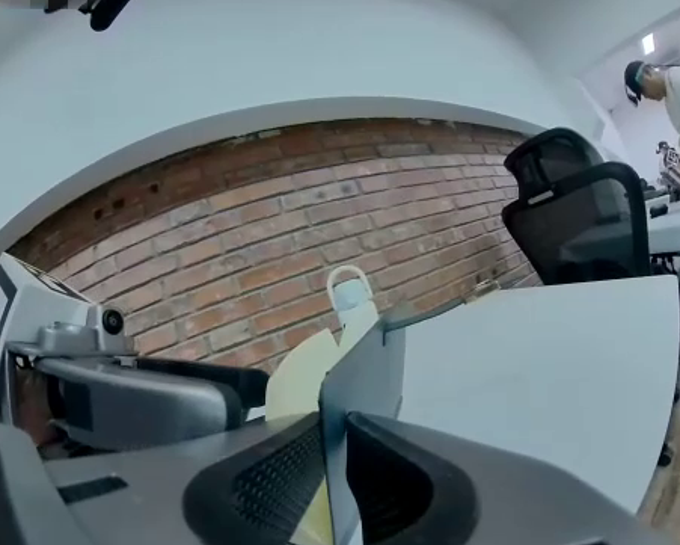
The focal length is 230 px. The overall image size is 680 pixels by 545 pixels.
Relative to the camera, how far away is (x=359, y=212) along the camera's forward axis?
0.679m

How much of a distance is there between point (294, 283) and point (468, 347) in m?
0.434

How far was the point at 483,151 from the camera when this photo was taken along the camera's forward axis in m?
0.913

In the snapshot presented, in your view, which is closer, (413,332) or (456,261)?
(413,332)

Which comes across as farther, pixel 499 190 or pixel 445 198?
pixel 499 190

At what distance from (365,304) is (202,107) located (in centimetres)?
62.1

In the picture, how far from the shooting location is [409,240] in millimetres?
711

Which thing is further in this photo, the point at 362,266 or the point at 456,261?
the point at 456,261

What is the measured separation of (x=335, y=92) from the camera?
1.865 ft

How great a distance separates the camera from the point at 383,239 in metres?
0.686

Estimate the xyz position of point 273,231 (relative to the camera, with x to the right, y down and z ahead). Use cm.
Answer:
(-17.8, -11.2, 60.2)

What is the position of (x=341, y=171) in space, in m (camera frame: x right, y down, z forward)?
(0.005, -0.313, 0.687)

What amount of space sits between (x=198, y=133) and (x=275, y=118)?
208 mm

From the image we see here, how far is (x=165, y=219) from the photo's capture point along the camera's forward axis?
529 mm

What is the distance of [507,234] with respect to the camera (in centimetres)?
86.2

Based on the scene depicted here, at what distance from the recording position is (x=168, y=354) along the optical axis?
0.473 metres

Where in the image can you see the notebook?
(361, 364)

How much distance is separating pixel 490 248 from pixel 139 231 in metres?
1.181
